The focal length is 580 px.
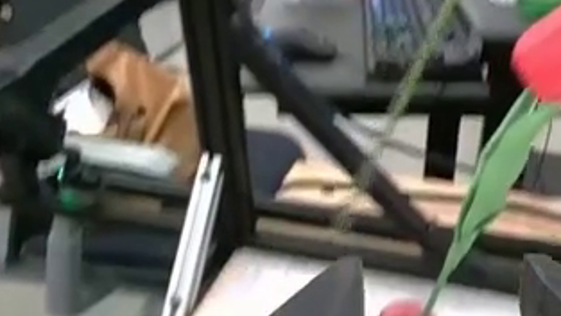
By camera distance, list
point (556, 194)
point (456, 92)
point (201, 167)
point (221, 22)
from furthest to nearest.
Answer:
point (456, 92) > point (556, 194) > point (201, 167) > point (221, 22)

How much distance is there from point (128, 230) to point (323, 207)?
0.687ft

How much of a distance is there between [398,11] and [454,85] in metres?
0.239

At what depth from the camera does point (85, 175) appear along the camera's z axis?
0.707m

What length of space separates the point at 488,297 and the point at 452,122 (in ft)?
1.072

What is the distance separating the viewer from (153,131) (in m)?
1.159

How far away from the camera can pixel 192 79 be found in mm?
513

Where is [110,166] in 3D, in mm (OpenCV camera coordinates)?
(-194, 11, 727)

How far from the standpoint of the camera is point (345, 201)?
0.643 meters

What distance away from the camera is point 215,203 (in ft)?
1.831

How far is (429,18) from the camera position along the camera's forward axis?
904mm

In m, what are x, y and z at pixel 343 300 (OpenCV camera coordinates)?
(0.009, 0.020, 0.082)

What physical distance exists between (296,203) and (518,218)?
24.4 centimetres

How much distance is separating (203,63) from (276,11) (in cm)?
57.0

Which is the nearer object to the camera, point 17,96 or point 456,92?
point 17,96

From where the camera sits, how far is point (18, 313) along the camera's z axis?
1.740 m

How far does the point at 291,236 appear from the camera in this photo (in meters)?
0.597

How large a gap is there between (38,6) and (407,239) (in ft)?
2.766

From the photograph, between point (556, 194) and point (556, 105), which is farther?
point (556, 194)

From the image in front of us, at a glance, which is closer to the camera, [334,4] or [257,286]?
[257,286]

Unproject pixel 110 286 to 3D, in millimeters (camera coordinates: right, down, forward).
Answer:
(-304, 237, 1121)

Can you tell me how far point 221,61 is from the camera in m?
0.498

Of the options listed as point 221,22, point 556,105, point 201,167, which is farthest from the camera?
point 201,167
